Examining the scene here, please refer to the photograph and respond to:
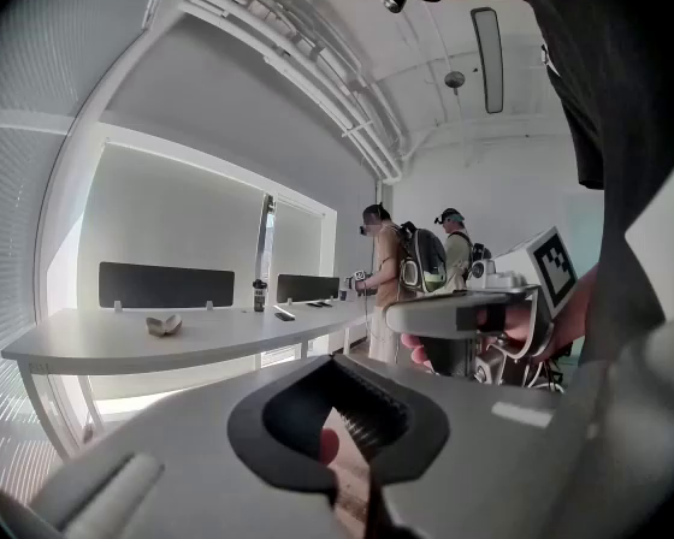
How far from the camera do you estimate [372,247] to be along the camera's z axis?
3.103m

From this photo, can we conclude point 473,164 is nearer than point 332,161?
No

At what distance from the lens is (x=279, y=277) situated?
143.1 cm

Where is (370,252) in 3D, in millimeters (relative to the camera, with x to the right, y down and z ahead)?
(560, -296, 3025)

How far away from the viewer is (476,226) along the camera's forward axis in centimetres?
267.5

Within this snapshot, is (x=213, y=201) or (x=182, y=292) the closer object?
(x=182, y=292)

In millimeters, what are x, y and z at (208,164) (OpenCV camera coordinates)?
(-957, -791, 1070)

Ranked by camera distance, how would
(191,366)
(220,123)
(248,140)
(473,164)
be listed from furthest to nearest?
(473,164) > (248,140) > (220,123) > (191,366)

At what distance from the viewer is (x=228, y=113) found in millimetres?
1063

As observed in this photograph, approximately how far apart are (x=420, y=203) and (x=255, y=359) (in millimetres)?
3587

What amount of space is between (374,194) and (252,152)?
8.206 ft

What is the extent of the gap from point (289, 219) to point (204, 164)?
963 mm

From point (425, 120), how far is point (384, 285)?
3.548 meters

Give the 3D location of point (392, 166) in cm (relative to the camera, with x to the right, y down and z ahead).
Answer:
(102.7, -188.2, 297.6)

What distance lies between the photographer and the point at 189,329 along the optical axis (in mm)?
648

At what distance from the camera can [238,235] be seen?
136.8cm

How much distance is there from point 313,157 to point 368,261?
1.785 metres

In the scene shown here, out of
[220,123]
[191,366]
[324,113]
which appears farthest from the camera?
[324,113]

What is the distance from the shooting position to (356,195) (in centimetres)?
270.7

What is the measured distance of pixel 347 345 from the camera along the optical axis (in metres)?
2.158

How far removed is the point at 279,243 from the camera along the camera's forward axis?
1.739m

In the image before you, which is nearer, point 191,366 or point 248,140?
point 191,366

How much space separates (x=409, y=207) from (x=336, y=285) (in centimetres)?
240.3
